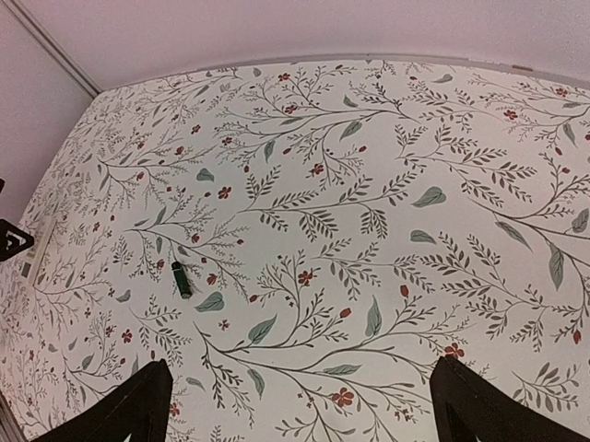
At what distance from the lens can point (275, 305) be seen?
26.6 centimetres

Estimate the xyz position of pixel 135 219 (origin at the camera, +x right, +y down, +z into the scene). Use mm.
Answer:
(-213, 0, 383)

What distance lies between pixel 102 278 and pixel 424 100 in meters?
0.453

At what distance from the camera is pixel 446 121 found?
0.293 m

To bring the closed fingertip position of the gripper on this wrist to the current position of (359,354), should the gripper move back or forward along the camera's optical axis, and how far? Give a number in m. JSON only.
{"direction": "forward", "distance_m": 0.131}

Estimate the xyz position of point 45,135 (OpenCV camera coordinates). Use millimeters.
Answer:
(-660, -222, 627)

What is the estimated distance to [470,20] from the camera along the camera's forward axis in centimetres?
28.9

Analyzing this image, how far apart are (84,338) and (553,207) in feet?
1.773

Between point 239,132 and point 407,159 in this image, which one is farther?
point 239,132

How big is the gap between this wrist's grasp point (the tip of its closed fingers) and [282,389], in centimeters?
16.1

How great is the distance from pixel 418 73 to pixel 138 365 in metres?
0.464

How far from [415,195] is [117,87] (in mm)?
765

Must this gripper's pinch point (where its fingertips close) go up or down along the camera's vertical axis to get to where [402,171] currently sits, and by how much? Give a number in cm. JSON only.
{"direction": "up", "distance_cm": 9.8}

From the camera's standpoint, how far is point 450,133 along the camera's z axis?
0.934ft

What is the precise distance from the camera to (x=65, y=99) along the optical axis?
658 millimetres

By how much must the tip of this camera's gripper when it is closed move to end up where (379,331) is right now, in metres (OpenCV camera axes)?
(0.063, 0.033, 0.135)

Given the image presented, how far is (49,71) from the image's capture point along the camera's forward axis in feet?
1.929

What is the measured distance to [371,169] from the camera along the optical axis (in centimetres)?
29.6

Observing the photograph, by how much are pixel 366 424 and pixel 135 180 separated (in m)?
0.424

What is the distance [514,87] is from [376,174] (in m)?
0.210

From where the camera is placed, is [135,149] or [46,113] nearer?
[135,149]

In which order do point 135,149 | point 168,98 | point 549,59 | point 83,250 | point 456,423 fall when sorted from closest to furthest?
1. point 456,423
2. point 549,59
3. point 83,250
4. point 135,149
5. point 168,98

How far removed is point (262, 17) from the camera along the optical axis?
15.71 inches

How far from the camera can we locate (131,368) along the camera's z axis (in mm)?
283

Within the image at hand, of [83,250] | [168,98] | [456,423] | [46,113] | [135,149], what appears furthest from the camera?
[46,113]

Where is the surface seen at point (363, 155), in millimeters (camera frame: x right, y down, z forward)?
(68, -65, 307)

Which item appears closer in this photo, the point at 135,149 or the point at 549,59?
the point at 549,59
